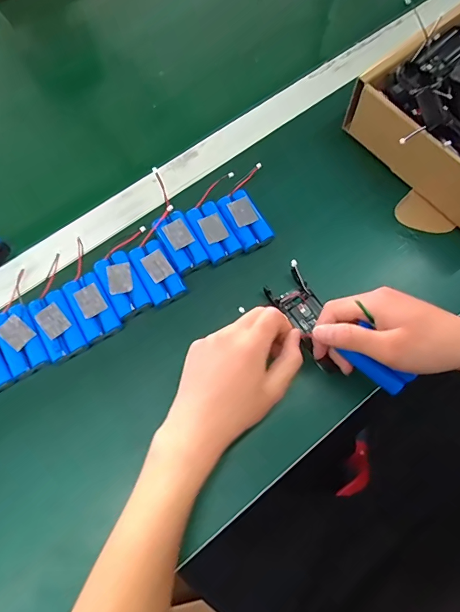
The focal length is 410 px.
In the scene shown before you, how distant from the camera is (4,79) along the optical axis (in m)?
1.42

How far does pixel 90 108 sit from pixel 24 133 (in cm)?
28.8

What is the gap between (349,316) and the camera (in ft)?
1.16

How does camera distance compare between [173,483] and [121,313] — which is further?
[121,313]

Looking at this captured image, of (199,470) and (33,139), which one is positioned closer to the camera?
(199,470)

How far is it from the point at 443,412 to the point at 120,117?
1.37m

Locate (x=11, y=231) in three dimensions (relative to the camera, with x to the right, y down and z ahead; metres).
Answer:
(-0.871, -0.297, 1.644)

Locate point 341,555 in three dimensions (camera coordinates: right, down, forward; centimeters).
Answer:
(12.5, 27.9, 46.0)

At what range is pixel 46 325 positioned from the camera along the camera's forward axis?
39.4 cm

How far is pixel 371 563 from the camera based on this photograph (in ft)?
1.47

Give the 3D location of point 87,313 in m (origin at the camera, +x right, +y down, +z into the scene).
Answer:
(-0.138, 0.007, 0.398)

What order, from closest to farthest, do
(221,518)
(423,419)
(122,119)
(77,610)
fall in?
(77,610), (221,518), (423,419), (122,119)

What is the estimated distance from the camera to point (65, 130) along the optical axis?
5.028ft

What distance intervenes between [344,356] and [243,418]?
0.361 feet

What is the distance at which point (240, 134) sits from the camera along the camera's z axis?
1.629ft

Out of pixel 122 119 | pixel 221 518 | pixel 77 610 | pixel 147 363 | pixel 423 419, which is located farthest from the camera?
pixel 122 119

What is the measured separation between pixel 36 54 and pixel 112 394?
55.59 inches

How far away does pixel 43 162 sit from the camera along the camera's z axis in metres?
1.58

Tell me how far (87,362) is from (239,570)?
0.30m

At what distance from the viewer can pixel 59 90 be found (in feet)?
4.63

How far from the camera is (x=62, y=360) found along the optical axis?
392 millimetres

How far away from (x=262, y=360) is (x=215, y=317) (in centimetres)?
13.7
